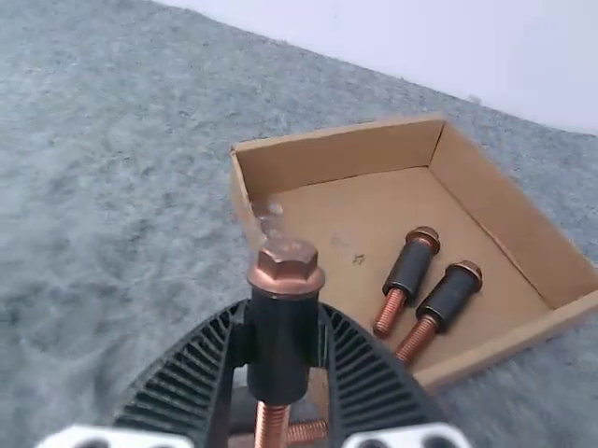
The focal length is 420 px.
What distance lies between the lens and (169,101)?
12.46 inches

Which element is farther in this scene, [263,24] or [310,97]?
[263,24]

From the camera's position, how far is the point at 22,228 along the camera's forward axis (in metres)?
0.229

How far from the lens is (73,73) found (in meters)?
0.327

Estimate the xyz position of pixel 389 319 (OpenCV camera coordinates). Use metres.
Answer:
(0.039, 0.046, 0.204)

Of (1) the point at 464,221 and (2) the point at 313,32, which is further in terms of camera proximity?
(2) the point at 313,32

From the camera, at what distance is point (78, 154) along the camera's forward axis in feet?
0.886

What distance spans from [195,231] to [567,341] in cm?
21.1

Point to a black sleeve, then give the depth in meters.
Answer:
[279,353], 0.113 meters

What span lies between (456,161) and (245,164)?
0.137m

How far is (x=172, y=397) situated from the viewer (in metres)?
0.084

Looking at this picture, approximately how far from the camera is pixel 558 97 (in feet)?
1.128

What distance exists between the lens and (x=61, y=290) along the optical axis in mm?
209

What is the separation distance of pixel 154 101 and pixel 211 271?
0.160 meters

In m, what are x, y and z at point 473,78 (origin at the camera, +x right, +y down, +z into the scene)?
(0.140, -0.124, 0.358)

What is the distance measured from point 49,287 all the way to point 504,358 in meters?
0.227

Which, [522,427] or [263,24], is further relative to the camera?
[263,24]

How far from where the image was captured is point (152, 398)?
83mm

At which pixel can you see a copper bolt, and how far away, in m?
(285, 268), 0.108 m
